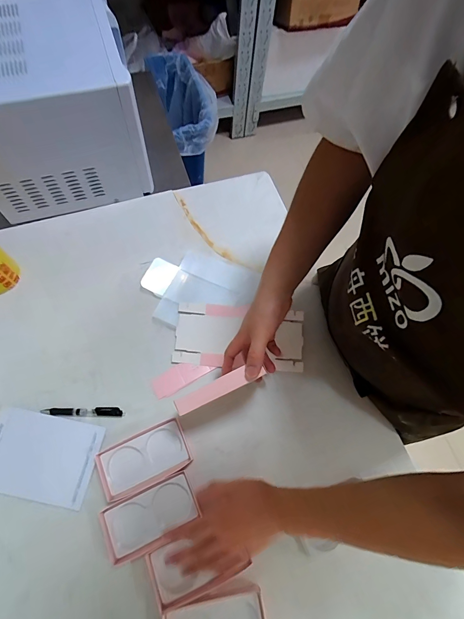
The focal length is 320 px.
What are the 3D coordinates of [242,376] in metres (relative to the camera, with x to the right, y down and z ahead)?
(0.015, 0.099, 0.460)

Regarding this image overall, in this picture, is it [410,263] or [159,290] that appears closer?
[410,263]

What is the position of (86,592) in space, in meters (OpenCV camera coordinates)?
(-0.219, 0.426, 0.452)

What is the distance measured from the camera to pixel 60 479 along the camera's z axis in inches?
19.88

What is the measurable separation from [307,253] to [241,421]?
0.311 m

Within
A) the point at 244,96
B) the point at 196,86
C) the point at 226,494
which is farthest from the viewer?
the point at 244,96

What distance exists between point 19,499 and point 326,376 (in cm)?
55.3

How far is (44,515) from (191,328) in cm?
38.4

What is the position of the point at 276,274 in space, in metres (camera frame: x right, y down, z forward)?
(0.064, -0.049, 0.462)

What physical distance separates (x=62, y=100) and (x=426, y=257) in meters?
0.569

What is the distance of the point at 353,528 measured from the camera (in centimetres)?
35.3

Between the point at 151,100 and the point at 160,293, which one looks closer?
the point at 160,293

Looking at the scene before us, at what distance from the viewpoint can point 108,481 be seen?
1.615 feet

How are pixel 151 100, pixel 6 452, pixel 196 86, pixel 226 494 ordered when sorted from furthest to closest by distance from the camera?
1. pixel 151 100
2. pixel 196 86
3. pixel 6 452
4. pixel 226 494

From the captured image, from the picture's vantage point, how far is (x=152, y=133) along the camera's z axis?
4.780 ft

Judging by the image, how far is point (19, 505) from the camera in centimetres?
48.1

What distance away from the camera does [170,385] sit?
1.872 feet

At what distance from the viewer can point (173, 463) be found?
1.678 feet

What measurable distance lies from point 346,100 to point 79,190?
56.8cm

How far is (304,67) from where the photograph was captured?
166.4cm

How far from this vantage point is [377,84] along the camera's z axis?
28.2 centimetres

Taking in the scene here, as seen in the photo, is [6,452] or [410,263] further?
[6,452]

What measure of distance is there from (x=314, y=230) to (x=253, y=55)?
5.046 ft
